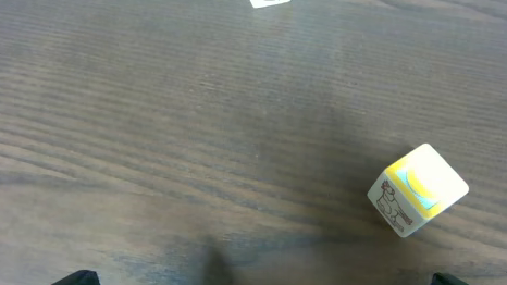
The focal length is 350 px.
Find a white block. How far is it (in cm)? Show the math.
Location: (418, 187)
Edge pixels: (382, 214), (448, 164)
Size in pixels = √((448 − 382)² + (214 − 164)²) = 83 px
True size ≈ 4.0 cm
Depth = focal length × true size / size in pixels = 350 × 4.0 / 83 = 16.9 cm
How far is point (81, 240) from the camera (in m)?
0.182
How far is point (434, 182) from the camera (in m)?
0.163
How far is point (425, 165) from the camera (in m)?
0.167
